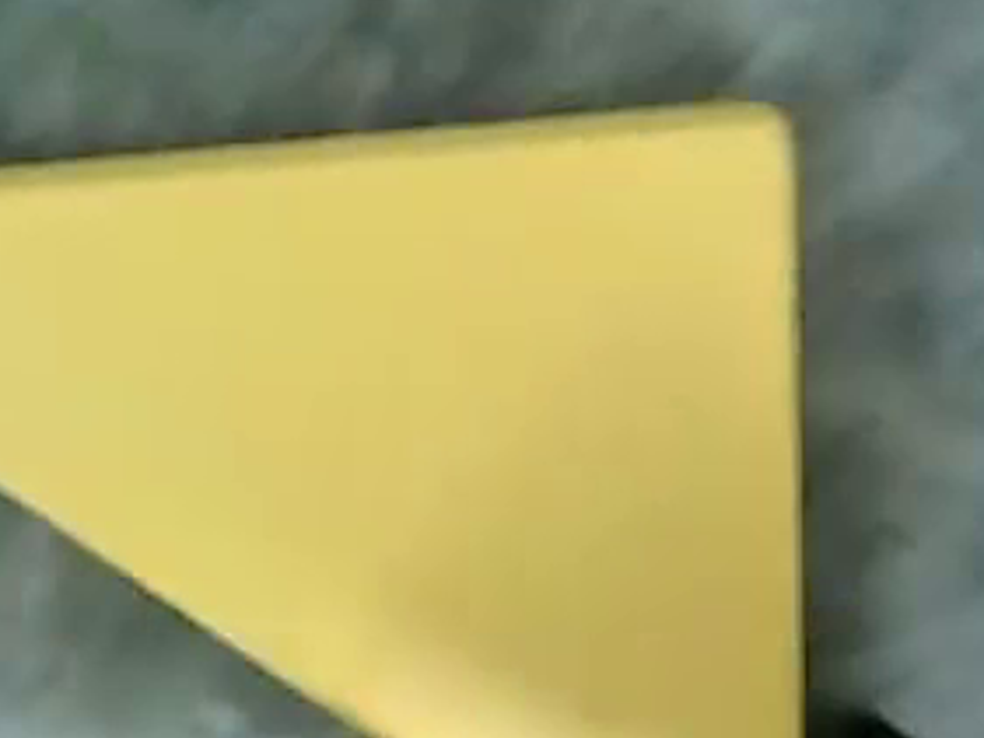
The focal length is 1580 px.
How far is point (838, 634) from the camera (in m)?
0.120
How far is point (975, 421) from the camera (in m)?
0.113
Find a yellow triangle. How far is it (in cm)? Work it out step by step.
Position in the image: (428, 410)
Edges: (217, 631), (562, 121)
Size in pixels = √((562 - 217)² + (631 - 121)²) = 616 px
Real size ≈ 4.1 cm
Distance from the camera = focal length · real size / size in pixels = 1580 · 4.1 / 616 = 10.5 cm
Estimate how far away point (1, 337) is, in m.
0.097
